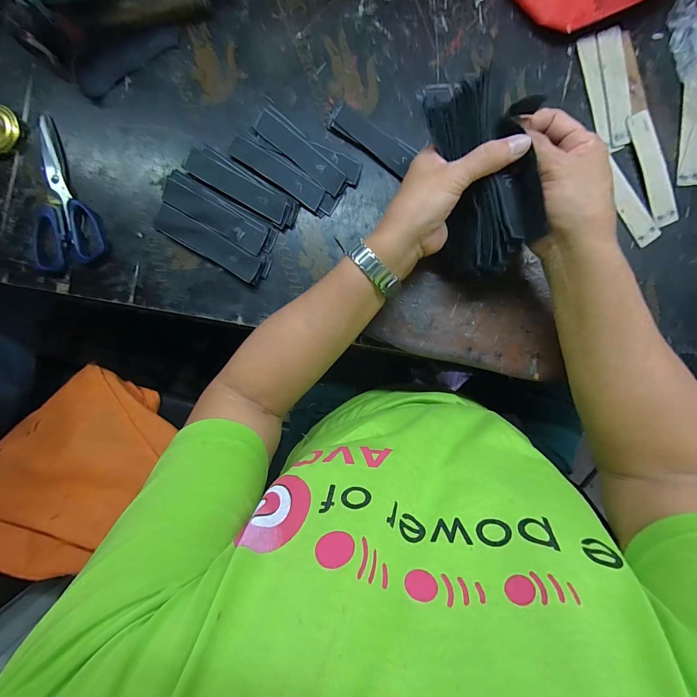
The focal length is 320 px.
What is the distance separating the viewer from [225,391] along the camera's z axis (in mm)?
289

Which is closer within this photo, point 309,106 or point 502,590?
point 502,590

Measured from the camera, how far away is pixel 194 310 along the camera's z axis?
369mm

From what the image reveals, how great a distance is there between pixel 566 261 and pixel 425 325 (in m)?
0.130

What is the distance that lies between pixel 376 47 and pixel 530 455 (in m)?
0.458

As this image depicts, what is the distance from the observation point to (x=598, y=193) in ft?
0.747

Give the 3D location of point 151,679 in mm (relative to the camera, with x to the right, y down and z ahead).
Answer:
(-81, 136, 130)

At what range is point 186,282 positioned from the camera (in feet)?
1.213

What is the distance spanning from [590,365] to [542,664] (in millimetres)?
213

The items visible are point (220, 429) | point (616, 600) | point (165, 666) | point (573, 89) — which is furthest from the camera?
point (573, 89)

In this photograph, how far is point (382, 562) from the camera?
18.7 centimetres

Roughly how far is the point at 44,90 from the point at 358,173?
383 mm

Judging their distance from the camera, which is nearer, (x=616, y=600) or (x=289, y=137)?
(x=616, y=600)

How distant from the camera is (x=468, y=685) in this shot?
0.461 ft

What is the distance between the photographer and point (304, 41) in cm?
36.2

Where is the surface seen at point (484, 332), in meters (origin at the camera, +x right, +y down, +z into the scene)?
(0.140, -0.016, 0.325)

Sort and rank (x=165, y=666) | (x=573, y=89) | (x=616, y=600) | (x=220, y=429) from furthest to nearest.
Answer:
1. (x=573, y=89)
2. (x=220, y=429)
3. (x=616, y=600)
4. (x=165, y=666)

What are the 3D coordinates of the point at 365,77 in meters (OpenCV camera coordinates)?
(0.019, -0.307, 0.358)

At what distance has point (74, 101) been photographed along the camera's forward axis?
0.368 metres

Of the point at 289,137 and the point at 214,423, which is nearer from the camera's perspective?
the point at 214,423

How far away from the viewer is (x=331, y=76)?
0.361 m

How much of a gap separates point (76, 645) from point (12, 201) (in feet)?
1.592

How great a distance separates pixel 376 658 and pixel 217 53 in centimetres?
55.9
